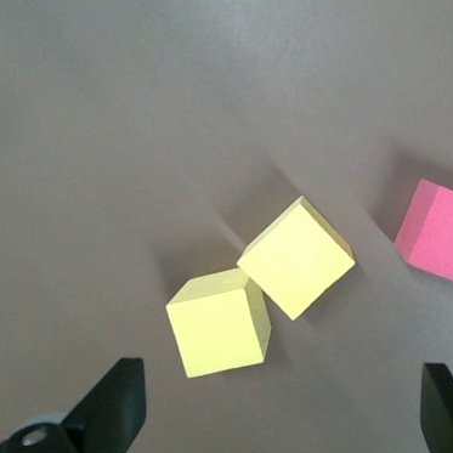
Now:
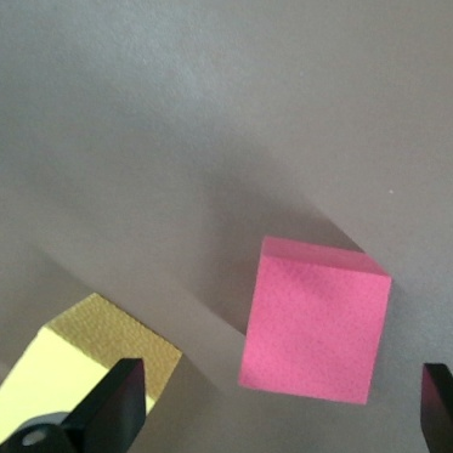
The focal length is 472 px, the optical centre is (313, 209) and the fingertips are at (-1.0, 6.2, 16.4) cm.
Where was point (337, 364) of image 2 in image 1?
out of view
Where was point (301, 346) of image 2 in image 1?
[451, 246]
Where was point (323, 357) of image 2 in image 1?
out of view
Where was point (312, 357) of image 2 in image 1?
out of view
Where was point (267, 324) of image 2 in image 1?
[434, 228]
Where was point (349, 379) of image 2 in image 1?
out of view
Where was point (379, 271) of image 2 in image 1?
out of view
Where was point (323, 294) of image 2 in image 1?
out of view
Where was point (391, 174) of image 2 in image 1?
out of view
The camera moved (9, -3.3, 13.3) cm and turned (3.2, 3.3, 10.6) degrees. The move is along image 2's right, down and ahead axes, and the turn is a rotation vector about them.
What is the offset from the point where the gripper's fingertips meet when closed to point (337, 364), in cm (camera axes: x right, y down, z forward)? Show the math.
Same point in image 1: out of view, so can't triangulate
Depth: about 21.3 cm
Right of the camera = (x - centre x) * depth / focal length = (337 - 313) * 21.3 / 472 = 1.1 cm
Down from the camera = (y - centre y) * depth / focal length = (364 - 209) * 21.3 / 472 = 7.0 cm
From the fingertips = (right, down, depth) - fingertips = (1.1, 7.0, 21.3) - (-1.0, 6.2, 16.4) = (2.1, 0.8, 4.9) cm
Between the fingers? no
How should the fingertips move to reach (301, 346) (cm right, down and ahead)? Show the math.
Same point in image 1: (451, 246)
Lens distortion: small
Corrected for the turn = (451, 246) rotated by (-3.2, -3.3, -10.6) degrees = (429, 248)
Shift in x = 429 - 301 = 128 px
Pixels from centre = 429 - 313 = 116 px
Depth = (focal length * move right - pixels from centre * move ahead) / shift = (472 * 9 - 116 * 13.3) / 128 = (4248 - 1542.8) / 128 = 2705.2 / 128 = 21.1 cm
Right of the camera = (x - centre x) * depth / focal length = (301 - 313) * 21.1 / 472 = -0.5 cm
Down from the camera = (y - centre y) * depth / focal length = (346 - 209) * 21.1 / 472 = 6.1 cm
From the fingertips = (right, down, depth) - fingertips = (-0.5, 6.1, 21.1) - (-1.0, 6.2, 16.4) = (0.5, -0.1, 4.7) cm
Between the fingers? no
